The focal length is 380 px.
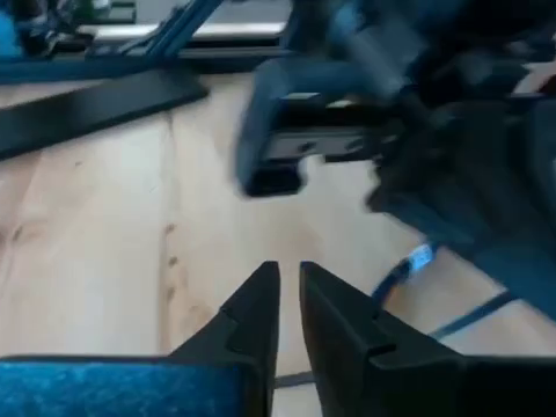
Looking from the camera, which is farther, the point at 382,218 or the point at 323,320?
the point at 382,218

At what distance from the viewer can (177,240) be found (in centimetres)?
22.0

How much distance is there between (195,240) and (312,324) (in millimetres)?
146

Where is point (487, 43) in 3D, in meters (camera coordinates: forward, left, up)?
(0.143, -0.077, 0.061)

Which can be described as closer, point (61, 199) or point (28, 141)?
point (61, 199)

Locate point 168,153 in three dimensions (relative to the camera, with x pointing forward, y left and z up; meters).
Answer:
(0.288, 0.086, 0.043)

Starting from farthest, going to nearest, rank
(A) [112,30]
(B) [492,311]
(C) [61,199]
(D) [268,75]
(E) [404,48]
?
(A) [112,30], (C) [61,199], (B) [492,311], (E) [404,48], (D) [268,75]

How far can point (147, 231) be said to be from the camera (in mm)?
224

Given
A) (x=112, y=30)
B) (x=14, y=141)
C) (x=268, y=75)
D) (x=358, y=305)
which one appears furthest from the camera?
(x=112, y=30)

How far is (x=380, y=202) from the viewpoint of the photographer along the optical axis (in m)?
0.160

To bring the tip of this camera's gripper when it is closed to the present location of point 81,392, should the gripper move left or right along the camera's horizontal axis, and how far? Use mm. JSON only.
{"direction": "left", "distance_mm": 21}

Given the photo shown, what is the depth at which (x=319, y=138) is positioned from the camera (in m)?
0.134

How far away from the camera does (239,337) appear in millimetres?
61

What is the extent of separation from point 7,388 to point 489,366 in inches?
1.76

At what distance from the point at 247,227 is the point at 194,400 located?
0.656 feet

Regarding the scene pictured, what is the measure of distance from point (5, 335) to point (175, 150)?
0.171m

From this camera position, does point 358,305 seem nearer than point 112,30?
Yes

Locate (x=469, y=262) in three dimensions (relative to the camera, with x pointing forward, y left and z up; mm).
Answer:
(146, -72, -20)

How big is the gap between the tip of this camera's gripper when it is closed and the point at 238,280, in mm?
98

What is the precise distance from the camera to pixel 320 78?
0.118 metres

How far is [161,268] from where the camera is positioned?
0.669ft

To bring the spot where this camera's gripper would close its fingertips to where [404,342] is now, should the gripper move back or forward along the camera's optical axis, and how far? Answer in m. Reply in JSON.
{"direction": "back", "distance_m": 0.049}

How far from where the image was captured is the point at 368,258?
0.734 feet

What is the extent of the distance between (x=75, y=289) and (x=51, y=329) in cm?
2.4

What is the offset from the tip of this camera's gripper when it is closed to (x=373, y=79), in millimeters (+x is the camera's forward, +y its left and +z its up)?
(25, -30, 65)

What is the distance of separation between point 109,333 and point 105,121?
0.197 metres

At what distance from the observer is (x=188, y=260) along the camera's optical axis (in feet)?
0.689
